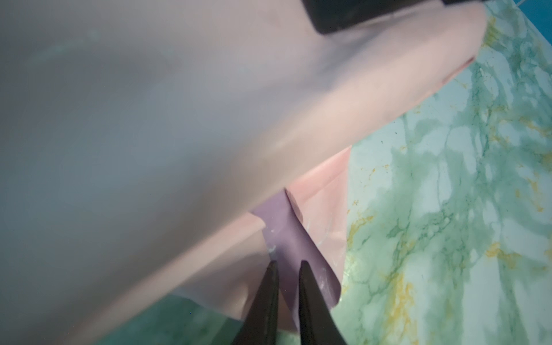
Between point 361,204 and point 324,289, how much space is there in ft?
0.172

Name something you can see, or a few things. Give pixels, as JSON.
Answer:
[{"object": "paper", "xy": [209, 119]}]

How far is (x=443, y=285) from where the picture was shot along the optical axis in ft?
0.417

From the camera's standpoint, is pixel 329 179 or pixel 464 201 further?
pixel 464 201

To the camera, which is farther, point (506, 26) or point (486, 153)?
point (506, 26)

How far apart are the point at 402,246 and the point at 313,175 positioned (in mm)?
74

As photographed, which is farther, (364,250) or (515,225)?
(515,225)

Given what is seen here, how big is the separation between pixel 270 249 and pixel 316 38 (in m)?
0.090

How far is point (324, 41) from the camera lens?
5.7cm

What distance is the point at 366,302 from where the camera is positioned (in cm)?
10.9

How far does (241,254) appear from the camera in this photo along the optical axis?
0.313 feet

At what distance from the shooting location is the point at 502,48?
26.1cm

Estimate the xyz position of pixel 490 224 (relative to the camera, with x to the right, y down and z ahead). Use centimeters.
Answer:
(16.4, 4.9, 15.7)

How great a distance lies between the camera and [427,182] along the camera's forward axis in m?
0.148

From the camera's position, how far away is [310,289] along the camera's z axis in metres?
0.073

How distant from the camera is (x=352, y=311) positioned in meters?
0.105

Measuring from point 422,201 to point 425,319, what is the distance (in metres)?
0.069

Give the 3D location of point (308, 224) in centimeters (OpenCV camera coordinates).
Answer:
(1.2, 3.4, 11.0)
